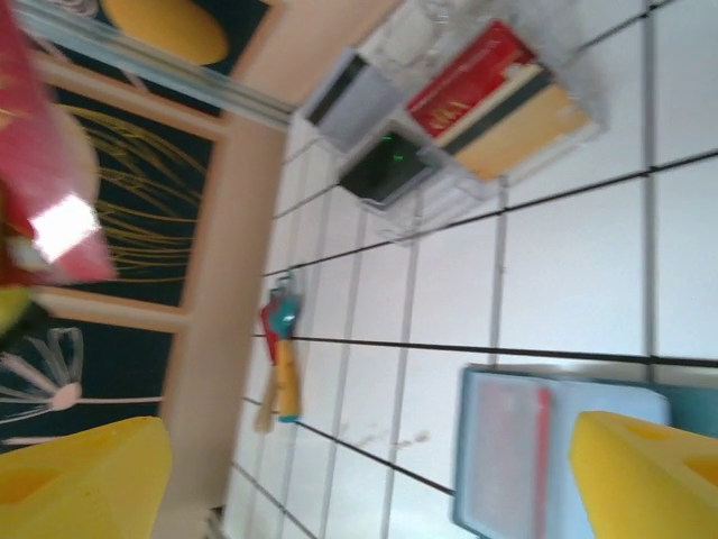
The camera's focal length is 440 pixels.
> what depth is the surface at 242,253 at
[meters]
0.795 meters
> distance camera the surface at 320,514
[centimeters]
44.4 centimeters
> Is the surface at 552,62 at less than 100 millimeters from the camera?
No
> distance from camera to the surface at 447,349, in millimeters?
339 millimeters
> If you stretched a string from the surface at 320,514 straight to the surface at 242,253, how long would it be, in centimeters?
48.0 centimeters
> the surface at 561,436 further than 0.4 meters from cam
No
